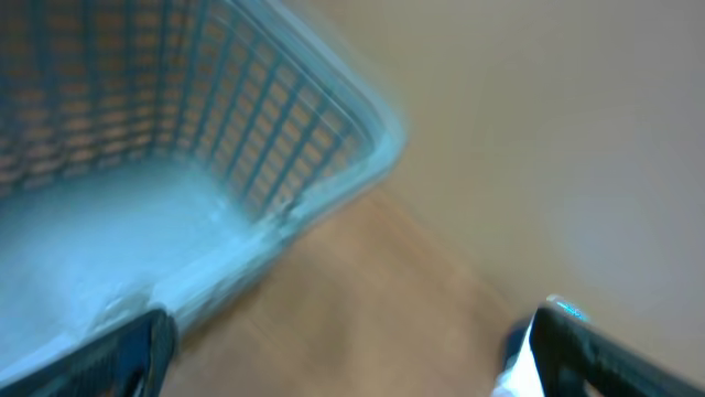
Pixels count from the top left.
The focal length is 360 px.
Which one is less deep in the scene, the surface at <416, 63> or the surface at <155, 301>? the surface at <155, 301>
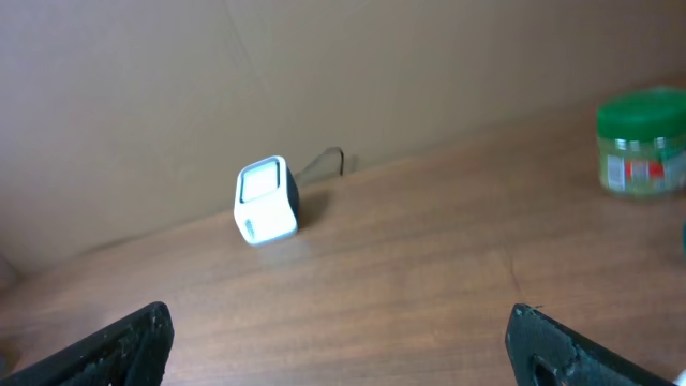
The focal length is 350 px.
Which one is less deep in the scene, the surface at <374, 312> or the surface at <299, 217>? the surface at <374, 312>
